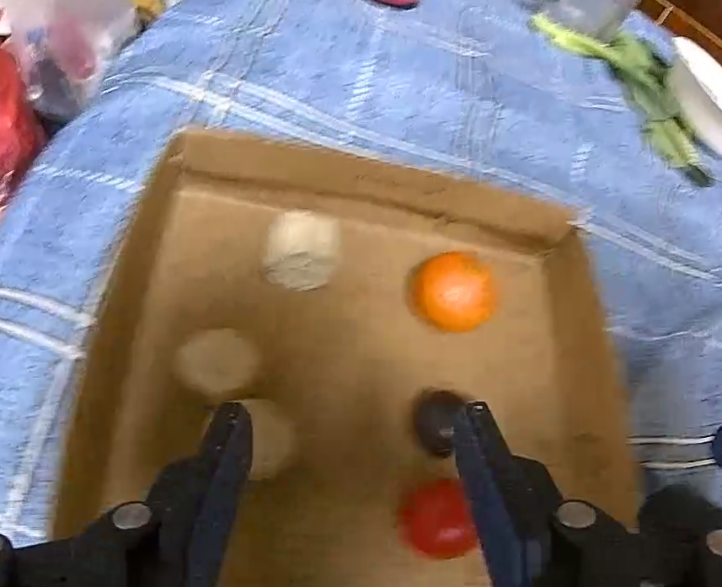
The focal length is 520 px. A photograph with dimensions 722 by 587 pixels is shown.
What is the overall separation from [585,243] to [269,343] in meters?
0.16

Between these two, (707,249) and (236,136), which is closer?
(236,136)

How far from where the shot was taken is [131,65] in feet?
0.87

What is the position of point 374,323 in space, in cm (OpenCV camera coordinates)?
(0.6, 1.3, 22.5)

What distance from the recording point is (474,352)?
23.4 centimetres

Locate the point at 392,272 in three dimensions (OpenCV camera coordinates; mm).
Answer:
(15, -10, 242)

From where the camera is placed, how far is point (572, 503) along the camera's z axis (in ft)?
0.26

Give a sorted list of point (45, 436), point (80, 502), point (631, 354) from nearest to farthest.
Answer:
point (80, 502), point (45, 436), point (631, 354)

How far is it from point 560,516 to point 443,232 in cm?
19.5

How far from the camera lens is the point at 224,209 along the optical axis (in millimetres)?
234

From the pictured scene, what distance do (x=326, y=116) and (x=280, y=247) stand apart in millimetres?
113

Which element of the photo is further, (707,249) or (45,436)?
(707,249)

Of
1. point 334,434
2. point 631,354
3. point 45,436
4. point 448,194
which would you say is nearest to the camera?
point 45,436

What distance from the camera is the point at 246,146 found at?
0.22 meters

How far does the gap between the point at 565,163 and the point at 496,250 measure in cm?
11.2

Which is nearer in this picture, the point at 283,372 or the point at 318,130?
the point at 283,372

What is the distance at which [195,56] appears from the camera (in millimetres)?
271

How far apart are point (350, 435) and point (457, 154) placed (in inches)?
7.24

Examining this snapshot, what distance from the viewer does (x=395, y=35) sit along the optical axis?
0.35 m

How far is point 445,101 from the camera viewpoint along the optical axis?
31.2 cm

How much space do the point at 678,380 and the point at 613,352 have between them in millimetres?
94

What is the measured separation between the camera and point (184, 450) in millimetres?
176

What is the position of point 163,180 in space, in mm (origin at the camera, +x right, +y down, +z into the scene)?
(-83, -47, 203)
